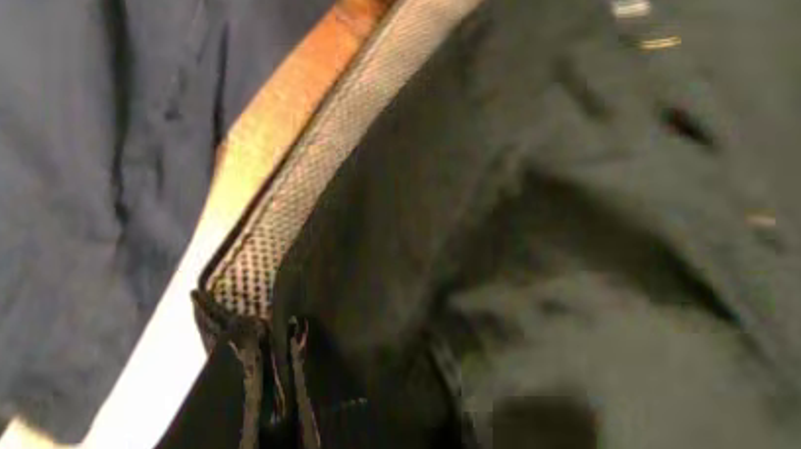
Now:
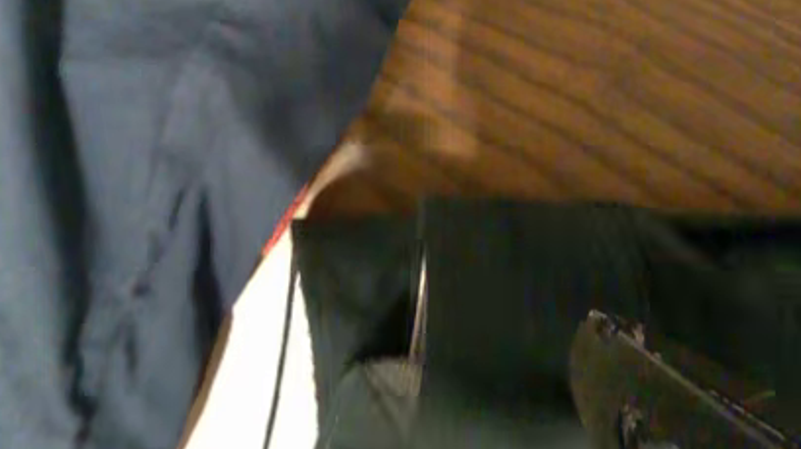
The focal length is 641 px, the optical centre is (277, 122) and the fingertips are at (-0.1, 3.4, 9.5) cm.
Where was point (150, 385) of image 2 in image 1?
[173, 199]
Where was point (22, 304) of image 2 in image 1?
[66, 132]
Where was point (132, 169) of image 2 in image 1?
[169, 9]
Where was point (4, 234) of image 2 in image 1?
[53, 70]
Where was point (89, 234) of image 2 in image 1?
[130, 66]
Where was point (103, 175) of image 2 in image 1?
[143, 14]
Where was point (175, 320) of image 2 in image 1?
[197, 142]
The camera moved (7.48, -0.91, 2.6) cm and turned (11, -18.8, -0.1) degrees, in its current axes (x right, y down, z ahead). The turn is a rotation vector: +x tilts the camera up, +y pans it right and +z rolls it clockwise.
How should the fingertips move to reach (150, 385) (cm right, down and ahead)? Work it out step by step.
Match in image 1: (173, 199)
Lens distortion: small
With the camera's turn undone = (173, 199) rotated by (-11, 18.8, 0.1) degrees = (386, 330)
Disparity in x = 386 − 150 = 236 px
Pixels from centre = 386 − 277 = 109 px
Depth = (focal length × move right − pixels from centre × move ahead) ÷ disparity = (641 × 7.48 − 109 × 2.6) ÷ 236 = (4794.68 − 283.4) ÷ 236 = 4511.28 ÷ 236 = 19.1 cm
Right of the camera = (x − centre x) × depth ÷ focal length = (150 − 277) × 19.1 ÷ 641 = -3.8 cm
Down from the camera = (y − centre y) × depth ÷ focal length = (385 − 122) × 19.1 ÷ 641 = 7.8 cm
From the fingertips = (right, down, depth) − fingertips = (-3.8, 7.8, 19.1) − (-0.1, 3.4, 9.5) = (-3.7, 4.4, 9.6) cm
Between the fingers? no
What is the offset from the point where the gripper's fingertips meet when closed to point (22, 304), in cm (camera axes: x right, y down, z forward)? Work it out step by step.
Match in image 1: (66, 132)
Lens distortion: small
With the camera's turn undone = (66, 132) rotated by (-11, 18.8, 0.1) degrees = (282, 254)
Disparity in x = 282 − 22 = 260 px
Pixels from centre = 282 − 277 = 5 px
Depth = (focal length × move right − pixels from centre × move ahead) ÷ disparity = (641 × 7.48 − 5 × 2.6) ÷ 260 = (4794.68 − 13) ÷ 260 = 4781.68 ÷ 260 = 18.4 cm
Right of the camera = (x − centre x) × depth ÷ focal length = (22 − 277) × 18.4 ÷ 641 = -7.3 cm
Down from the camera = (y − centre y) × depth ÷ focal length = (304 − 122) × 18.4 ÷ 641 = 5.2 cm
From the fingertips = (right, down, depth) − fingertips = (-7.3, 5.2, 18.4) − (-0.1, 3.4, 9.5) = (-7.2, 1.8, 8.9) cm
Between the fingers? no
